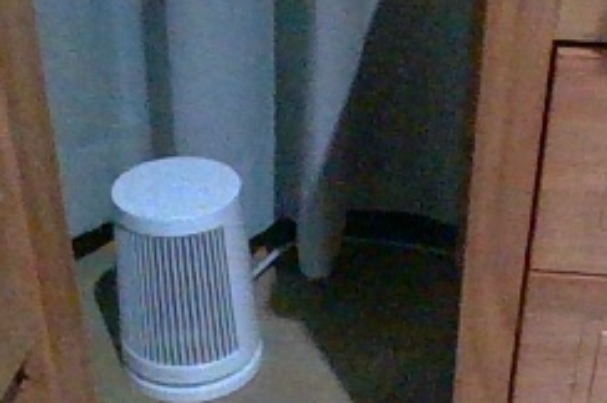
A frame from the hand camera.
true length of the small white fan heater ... 227 mm
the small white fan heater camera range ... 878 mm
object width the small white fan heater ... 117 mm
